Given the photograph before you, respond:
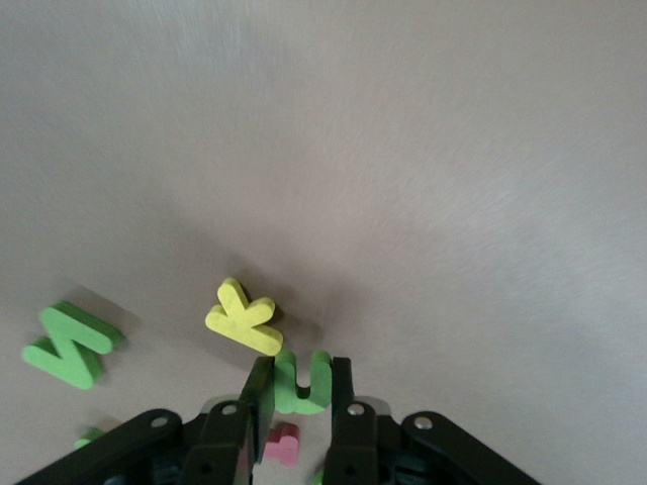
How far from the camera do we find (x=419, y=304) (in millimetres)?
167

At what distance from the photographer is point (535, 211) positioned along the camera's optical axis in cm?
15.7

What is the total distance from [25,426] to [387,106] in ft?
0.71

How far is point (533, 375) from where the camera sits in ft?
0.58

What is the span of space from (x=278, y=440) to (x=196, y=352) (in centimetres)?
5.4

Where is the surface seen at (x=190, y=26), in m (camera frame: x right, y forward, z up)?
(-0.050, 0.141, 0.080)

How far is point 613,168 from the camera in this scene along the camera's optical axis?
6.03 inches

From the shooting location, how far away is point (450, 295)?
6.54 inches

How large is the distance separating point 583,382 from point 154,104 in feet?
0.71

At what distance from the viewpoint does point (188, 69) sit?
0.475 ft

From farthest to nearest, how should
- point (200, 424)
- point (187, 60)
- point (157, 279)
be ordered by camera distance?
point (157, 279), point (187, 60), point (200, 424)

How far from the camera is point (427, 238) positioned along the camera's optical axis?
0.16m

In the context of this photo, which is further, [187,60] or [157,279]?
[157,279]

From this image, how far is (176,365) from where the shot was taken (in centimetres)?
17.4

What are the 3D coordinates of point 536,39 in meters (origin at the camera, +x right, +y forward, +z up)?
(0.077, 0.142, 0.076)

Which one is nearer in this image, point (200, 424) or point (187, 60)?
point (200, 424)

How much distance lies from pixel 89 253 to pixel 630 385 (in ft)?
0.80
